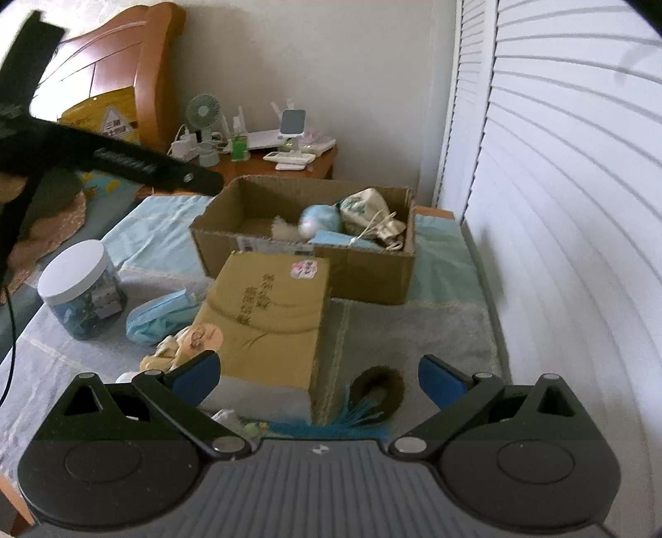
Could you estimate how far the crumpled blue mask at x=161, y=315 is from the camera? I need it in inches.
10.2 in.
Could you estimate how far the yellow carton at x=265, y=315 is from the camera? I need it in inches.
8.6 in.
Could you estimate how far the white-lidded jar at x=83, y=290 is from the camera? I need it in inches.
9.6 in.
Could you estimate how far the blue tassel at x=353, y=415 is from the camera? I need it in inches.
8.2 in.
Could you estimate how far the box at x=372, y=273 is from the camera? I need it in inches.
11.1 in.
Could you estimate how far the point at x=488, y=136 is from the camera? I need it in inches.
14.4 in.
